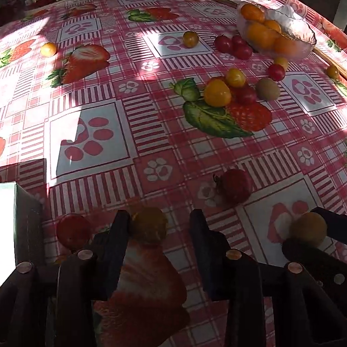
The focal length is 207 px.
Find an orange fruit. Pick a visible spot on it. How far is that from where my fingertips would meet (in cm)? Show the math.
Where the fingertips would meet: pixel (159, 216), depth: about 13.1 cm
Orange fruit: pixel (149, 224), depth: about 10.9 cm
Forward = object depth - fingertip depth = 10.9 - 13.1 = -2.2 cm
Right of the fingertips: about -0.5 cm
Down from the fingertips: about -0.1 cm
Total distance = sqrt(forward^2 + right^2 + down^2) = sqrt((-2.2)^2 + (-0.5)^2 + (-0.1)^2) = 2.3 cm
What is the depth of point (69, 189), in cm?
13.7
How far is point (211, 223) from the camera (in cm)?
12.6
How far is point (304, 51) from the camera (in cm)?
18.9
